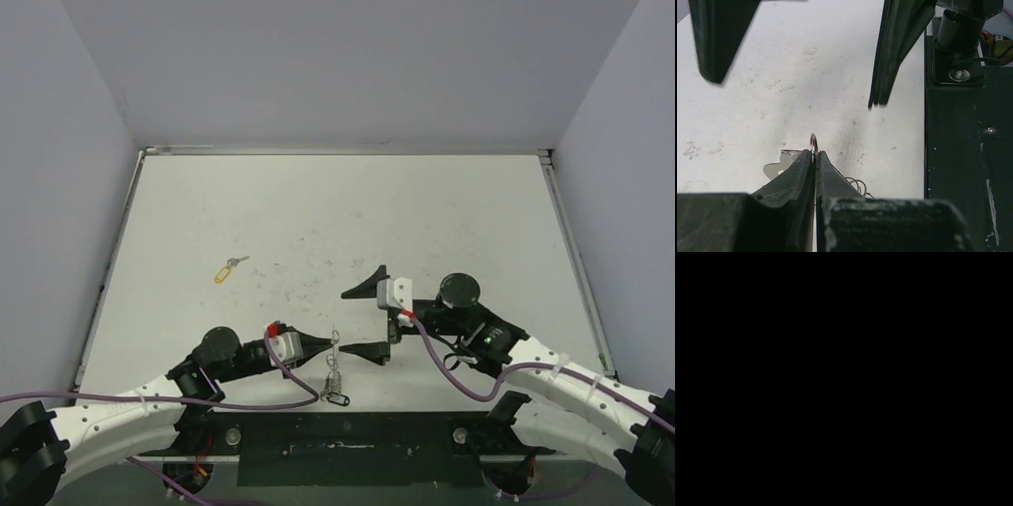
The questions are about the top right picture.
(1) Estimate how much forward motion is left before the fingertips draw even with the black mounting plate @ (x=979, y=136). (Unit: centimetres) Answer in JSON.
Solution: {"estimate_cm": 9.7}
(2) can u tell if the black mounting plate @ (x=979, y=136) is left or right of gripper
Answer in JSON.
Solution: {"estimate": "right"}
